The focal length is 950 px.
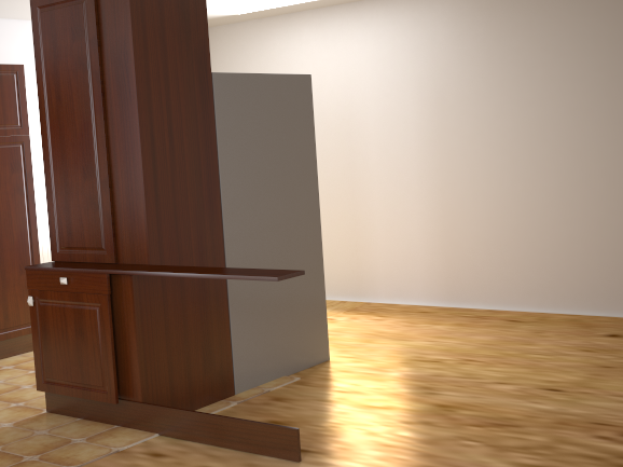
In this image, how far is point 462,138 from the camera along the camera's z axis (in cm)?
730

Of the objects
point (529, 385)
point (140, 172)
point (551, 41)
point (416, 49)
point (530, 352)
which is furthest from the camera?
point (416, 49)

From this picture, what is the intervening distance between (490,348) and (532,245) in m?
1.35

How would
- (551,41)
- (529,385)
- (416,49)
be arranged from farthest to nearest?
(416,49) → (551,41) → (529,385)

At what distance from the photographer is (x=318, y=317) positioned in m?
5.84

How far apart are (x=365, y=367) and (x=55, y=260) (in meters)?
1.93

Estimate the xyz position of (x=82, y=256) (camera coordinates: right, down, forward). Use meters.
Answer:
(-1.20, 0.12, 4.92)

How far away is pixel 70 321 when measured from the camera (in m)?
4.78

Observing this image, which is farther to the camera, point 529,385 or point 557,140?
point 557,140

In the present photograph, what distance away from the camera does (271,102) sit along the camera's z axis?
5.45 meters

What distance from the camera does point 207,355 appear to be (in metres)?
5.02

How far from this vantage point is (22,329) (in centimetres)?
657

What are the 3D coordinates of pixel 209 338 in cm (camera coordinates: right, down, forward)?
(-54, 55, 503)

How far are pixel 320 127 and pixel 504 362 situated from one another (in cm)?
310

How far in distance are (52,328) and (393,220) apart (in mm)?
3548

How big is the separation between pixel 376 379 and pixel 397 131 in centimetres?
276

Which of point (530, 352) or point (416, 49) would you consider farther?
point (416, 49)

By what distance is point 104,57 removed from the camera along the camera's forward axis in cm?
469

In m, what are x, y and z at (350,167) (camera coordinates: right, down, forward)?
(0.32, -0.55, 7.91)

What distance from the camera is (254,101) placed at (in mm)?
5334

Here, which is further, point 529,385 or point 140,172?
point 529,385

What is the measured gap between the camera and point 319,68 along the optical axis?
26.2ft

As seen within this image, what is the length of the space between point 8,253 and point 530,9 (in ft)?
13.4
